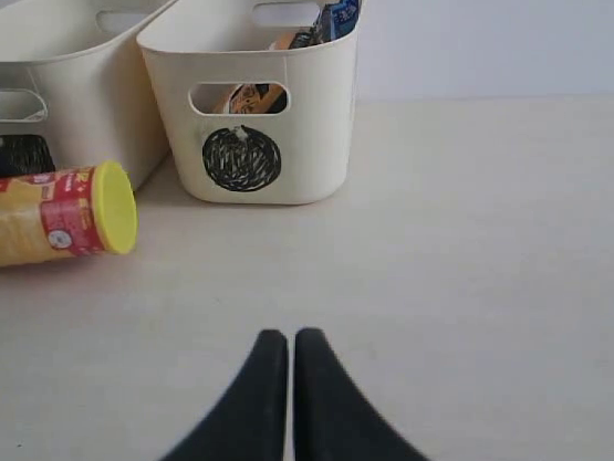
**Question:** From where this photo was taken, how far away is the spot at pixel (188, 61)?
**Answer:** 403 mm

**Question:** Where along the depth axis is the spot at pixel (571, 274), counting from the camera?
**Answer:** 393 mm

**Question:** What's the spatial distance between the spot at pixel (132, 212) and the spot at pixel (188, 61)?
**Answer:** 121 mm

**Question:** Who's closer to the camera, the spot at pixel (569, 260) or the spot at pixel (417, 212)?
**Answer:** The spot at pixel (569, 260)

